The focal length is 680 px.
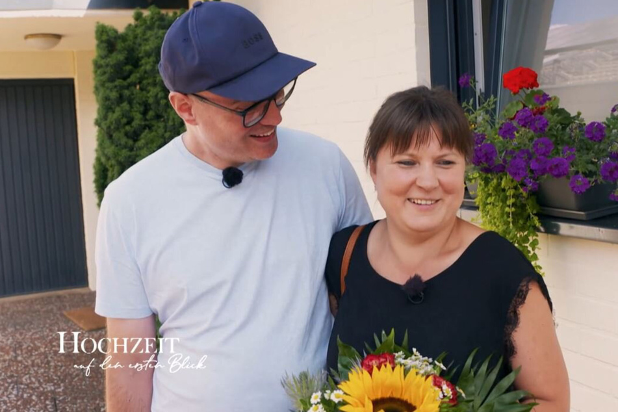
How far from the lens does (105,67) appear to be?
16.6ft

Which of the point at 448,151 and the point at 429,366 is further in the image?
the point at 448,151

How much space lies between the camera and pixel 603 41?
9.48ft

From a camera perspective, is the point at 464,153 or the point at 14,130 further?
the point at 14,130

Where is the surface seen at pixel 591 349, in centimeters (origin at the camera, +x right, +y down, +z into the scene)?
(112, 57, 270)

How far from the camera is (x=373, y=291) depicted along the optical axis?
1.74 meters

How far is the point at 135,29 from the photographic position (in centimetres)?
517

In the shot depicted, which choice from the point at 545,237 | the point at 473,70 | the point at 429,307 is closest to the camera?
the point at 429,307

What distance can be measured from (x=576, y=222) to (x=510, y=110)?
55 cm

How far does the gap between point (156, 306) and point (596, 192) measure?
1.79m

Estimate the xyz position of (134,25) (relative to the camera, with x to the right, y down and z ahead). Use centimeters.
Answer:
(-135, -139, 525)

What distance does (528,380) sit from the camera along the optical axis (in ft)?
4.97

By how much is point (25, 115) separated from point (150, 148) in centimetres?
381

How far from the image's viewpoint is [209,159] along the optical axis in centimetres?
184

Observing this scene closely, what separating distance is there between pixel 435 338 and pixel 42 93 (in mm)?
7676

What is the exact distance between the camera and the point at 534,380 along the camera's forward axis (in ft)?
4.96

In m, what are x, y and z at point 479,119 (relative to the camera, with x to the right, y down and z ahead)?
(0.76, -0.38, 3.04)

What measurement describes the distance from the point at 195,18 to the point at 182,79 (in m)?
0.16

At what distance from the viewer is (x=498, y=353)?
5.05ft

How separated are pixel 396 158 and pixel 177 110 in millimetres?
625

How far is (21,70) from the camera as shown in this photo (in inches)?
314

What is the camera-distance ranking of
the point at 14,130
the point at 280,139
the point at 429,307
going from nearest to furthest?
the point at 429,307 → the point at 280,139 → the point at 14,130

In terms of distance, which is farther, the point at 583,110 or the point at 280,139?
the point at 583,110
